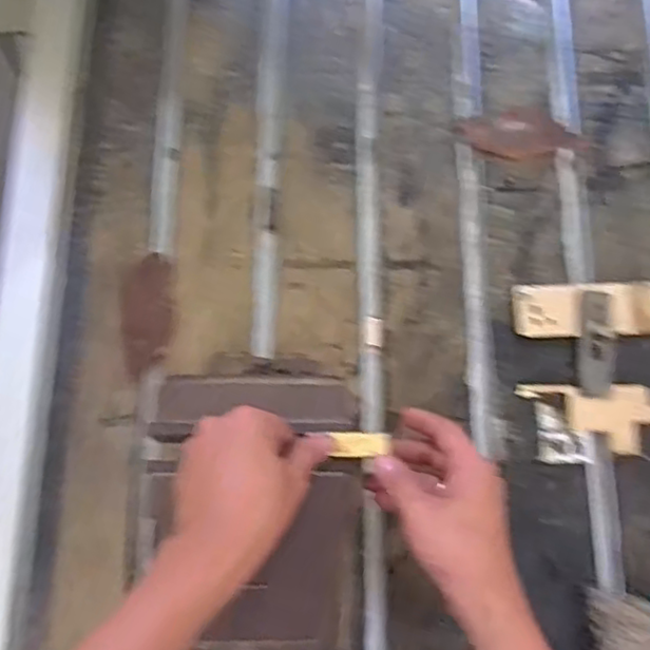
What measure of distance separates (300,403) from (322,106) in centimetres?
34.4

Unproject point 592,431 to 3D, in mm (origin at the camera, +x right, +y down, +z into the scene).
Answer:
(237, 94, 614)

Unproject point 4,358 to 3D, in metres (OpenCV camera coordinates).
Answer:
(-0.284, 0.031, 0.639)

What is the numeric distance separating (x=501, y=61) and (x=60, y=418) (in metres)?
0.560

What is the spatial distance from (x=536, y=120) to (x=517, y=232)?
0.127 meters

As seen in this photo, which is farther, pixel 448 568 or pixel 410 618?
pixel 410 618

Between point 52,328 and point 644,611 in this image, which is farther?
point 52,328

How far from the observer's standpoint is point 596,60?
74.6 centimetres

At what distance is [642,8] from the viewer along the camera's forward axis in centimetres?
75.9

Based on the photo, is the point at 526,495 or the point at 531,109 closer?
the point at 526,495

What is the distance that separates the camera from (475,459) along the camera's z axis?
0.459 m

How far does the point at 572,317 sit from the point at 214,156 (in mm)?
373

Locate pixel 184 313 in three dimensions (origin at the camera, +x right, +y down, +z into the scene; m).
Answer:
(-0.128, -0.009, 0.652)

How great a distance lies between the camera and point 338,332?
651 millimetres

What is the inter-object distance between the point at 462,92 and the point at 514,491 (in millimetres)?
402

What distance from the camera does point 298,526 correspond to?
0.519m

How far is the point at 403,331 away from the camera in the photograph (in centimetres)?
64.7

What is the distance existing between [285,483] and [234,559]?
6.5cm

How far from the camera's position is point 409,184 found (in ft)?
2.247

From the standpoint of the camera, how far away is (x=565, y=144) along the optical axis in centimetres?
71.6

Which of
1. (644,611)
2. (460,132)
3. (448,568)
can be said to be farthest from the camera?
(460,132)

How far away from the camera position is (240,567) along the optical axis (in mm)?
392

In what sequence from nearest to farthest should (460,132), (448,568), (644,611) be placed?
1. (448,568)
2. (644,611)
3. (460,132)
